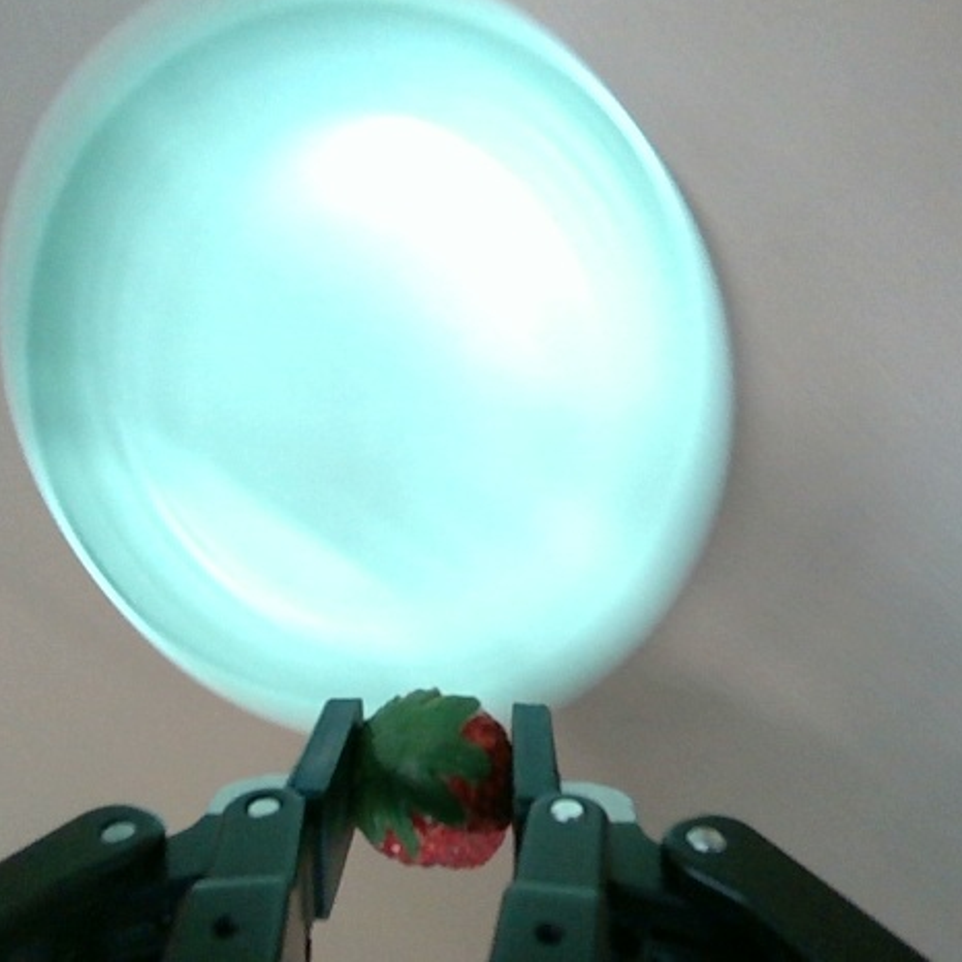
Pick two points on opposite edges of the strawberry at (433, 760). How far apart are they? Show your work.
True size: about 3.0 cm
Opposite edges: (433, 690), (433, 863)
Size in the image = 863 - 690 = 173 px
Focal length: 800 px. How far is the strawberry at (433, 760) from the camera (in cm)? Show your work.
Distance from the camera = focal length * true size / size in the image = 800 * 3.0 / 173 = 13.9 cm
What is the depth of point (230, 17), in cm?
19.5
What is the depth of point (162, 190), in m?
0.221
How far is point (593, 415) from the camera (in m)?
0.213
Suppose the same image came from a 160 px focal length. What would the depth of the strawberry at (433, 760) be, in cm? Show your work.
Distance from the camera = focal length * true size / size in the image = 160 * 3.0 / 173 = 2.8 cm
